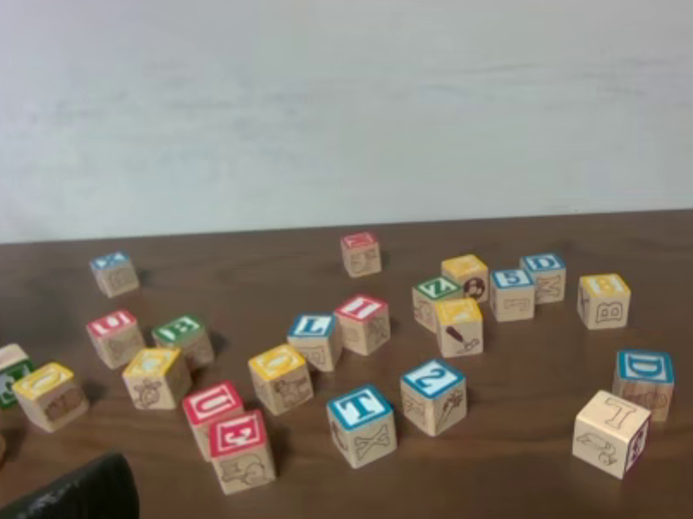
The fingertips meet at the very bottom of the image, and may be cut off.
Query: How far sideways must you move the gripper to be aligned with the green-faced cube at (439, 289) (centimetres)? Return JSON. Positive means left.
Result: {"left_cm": -1.8}
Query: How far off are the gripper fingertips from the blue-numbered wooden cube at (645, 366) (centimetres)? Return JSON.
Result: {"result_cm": 27.8}
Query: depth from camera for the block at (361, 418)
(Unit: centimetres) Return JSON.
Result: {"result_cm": 31.3}
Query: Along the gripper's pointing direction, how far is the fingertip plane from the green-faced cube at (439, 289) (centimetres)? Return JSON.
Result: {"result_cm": 32.3}
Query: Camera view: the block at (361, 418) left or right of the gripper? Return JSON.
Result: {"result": "left"}
